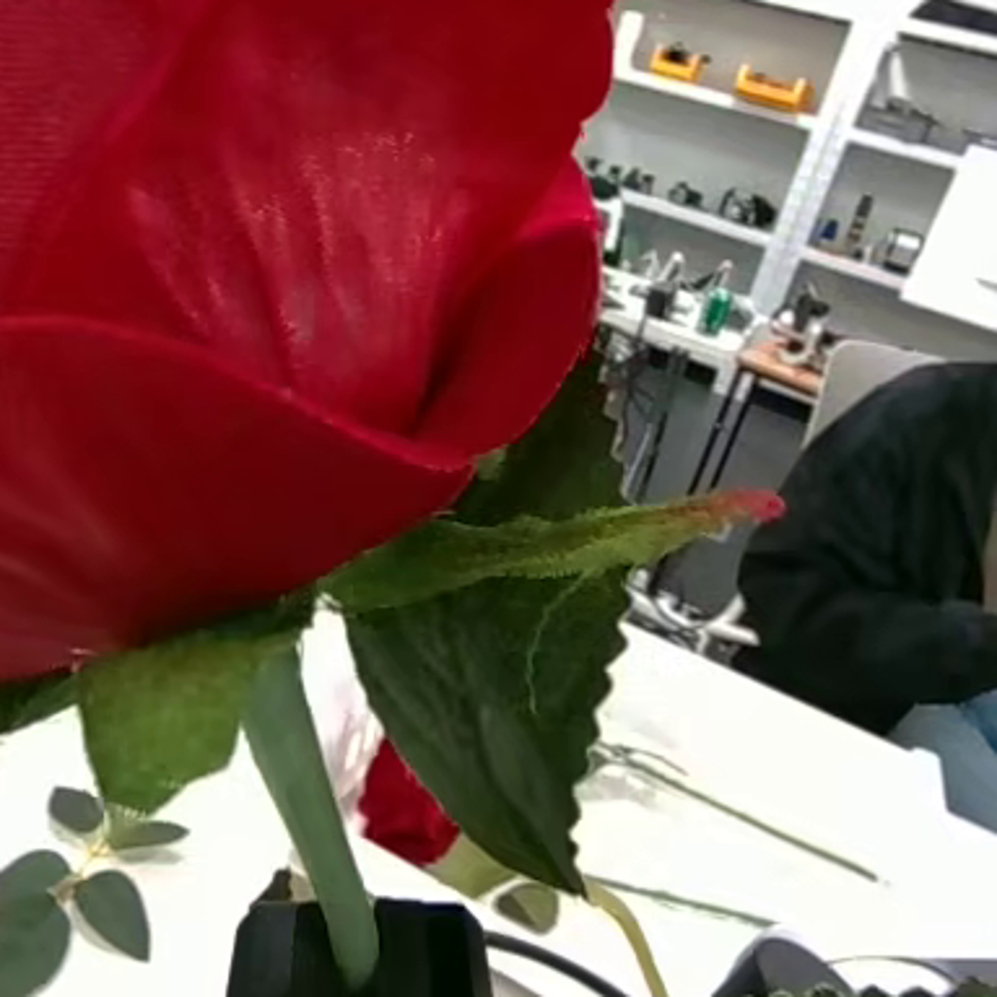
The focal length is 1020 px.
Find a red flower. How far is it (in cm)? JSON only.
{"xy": [393, 806], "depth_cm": 61.5}
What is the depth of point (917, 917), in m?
0.70
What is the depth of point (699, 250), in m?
5.30
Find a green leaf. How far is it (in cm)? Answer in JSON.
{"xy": [16, 951], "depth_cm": 51.0}
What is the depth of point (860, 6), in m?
5.18
